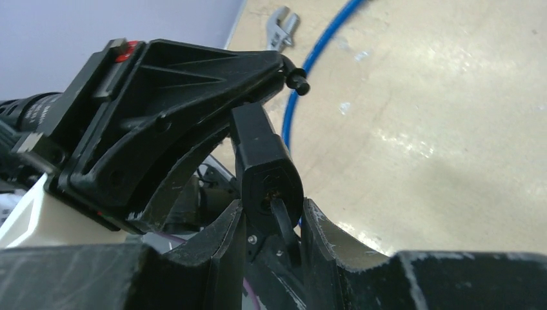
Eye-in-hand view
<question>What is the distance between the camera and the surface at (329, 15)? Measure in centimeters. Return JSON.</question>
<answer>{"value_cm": 39.8}</answer>
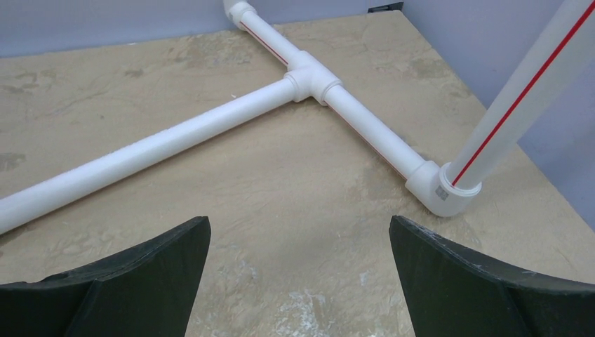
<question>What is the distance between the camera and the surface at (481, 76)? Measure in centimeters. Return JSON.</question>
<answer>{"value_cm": 38.0}</answer>
